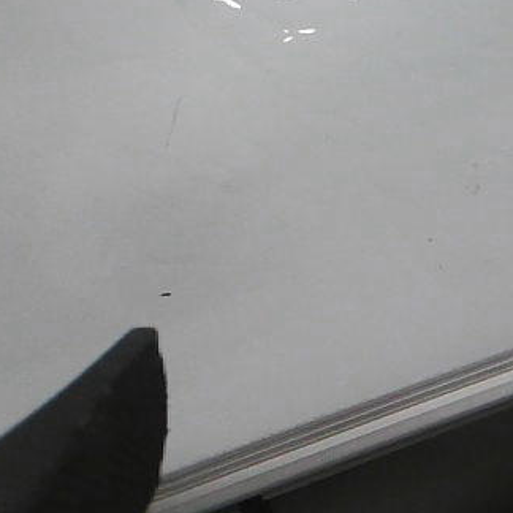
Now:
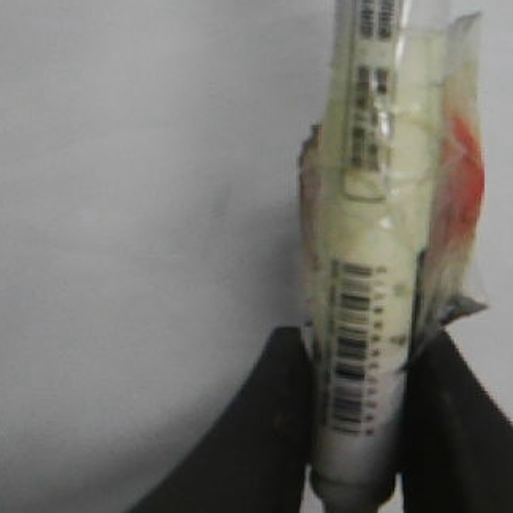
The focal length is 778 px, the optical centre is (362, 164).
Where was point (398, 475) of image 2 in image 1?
on the gripper
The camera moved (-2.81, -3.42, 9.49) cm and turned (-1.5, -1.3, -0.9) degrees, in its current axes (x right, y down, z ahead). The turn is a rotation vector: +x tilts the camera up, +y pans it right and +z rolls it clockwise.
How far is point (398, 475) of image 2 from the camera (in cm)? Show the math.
Match in image 1: it moves with the camera, so can't triangulate
Depth by eye ~ 10.8 cm
